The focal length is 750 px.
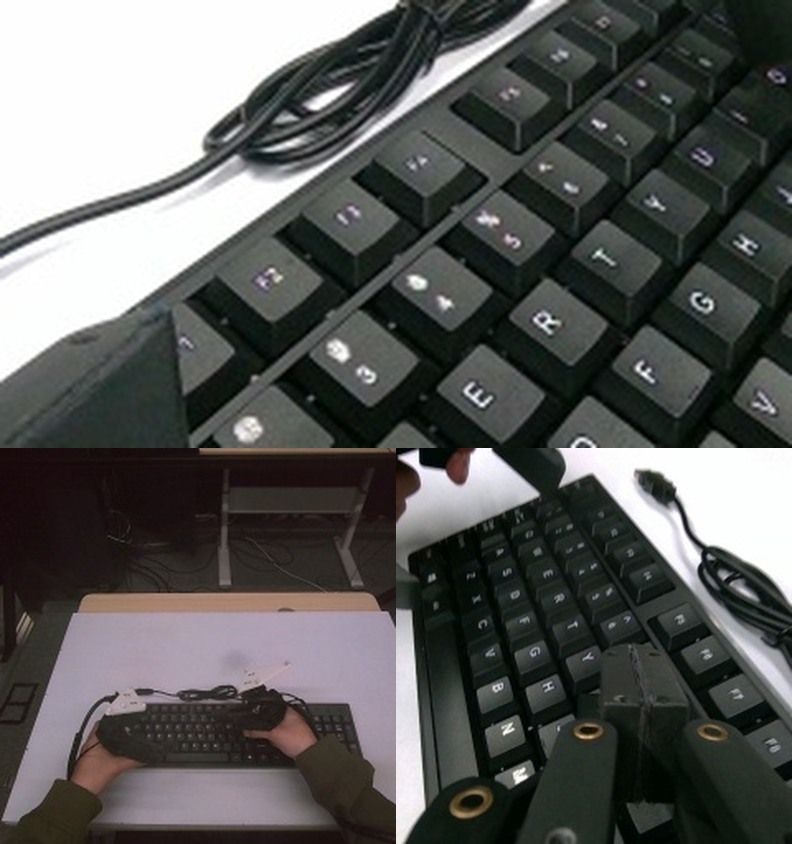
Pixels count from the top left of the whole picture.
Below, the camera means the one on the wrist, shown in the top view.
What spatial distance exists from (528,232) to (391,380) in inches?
1.58

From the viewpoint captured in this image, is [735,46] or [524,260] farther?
[735,46]

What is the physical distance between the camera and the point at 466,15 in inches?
8.09

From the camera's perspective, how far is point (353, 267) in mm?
134

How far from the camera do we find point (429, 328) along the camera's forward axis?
127 millimetres

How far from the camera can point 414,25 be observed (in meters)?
0.195

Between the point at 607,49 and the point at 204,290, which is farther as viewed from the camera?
the point at 607,49

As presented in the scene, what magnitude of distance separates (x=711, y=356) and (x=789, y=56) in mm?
66

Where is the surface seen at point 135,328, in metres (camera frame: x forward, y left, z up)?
(0.081, 0.027, -0.011)

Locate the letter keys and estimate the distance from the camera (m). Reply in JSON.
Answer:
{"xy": [562, 439], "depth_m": 0.114}

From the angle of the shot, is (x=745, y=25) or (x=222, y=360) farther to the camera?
(x=745, y=25)

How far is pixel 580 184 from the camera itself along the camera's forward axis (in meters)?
0.147

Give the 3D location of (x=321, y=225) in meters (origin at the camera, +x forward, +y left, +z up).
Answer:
(0.137, 0.013, -0.001)

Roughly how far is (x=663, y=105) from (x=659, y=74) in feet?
0.033

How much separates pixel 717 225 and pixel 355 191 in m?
0.074

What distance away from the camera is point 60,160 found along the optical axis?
0.175 meters

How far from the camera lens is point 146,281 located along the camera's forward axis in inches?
6.10

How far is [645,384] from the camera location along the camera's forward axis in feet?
0.397
